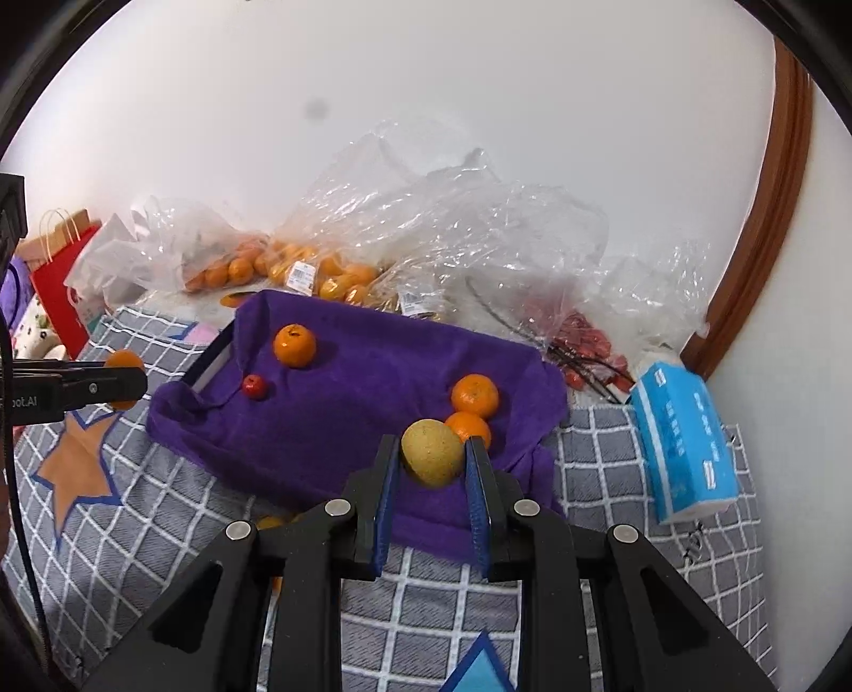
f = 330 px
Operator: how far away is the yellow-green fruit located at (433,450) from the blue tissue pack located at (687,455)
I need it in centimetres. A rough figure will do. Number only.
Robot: 25
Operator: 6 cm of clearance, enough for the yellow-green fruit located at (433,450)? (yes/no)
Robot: yes
